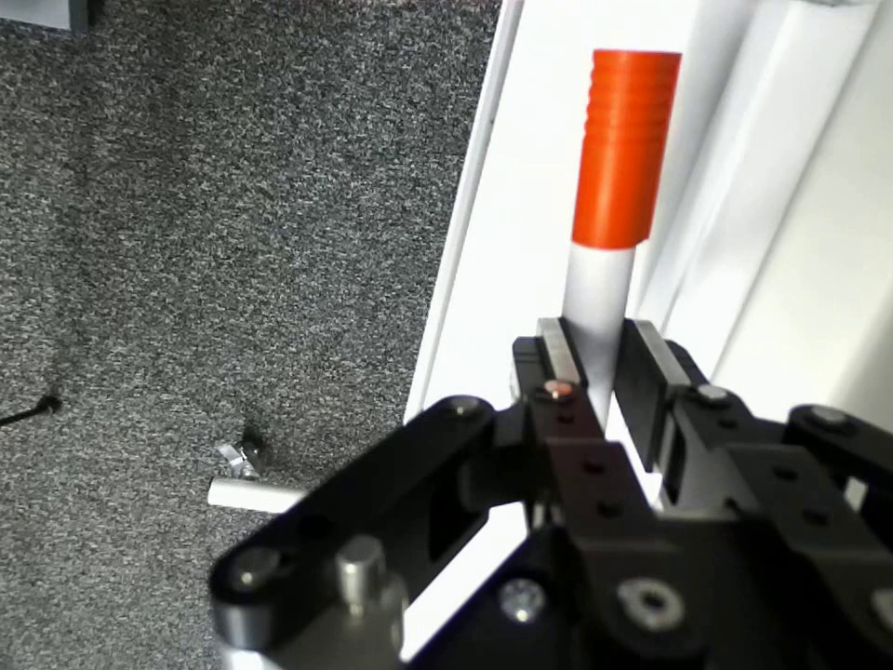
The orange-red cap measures 18 mm across.
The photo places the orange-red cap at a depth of 141 mm.
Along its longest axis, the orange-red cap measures 45 mm.
